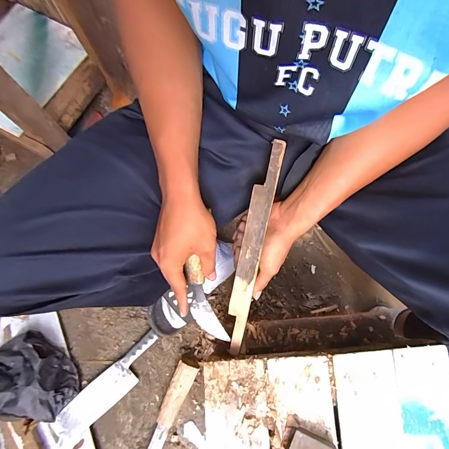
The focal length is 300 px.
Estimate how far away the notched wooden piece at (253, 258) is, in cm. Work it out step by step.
Opposite edges: (279, 139), (230, 353)
True size ~ 29.9 cm
Size in the image = sqrt((279 - 230)**2 + (353 - 139)**2) = 220 px
Distance from the camera = focal length * true size / size in the image = 300 * 29.9 / 220 = 40.8 cm
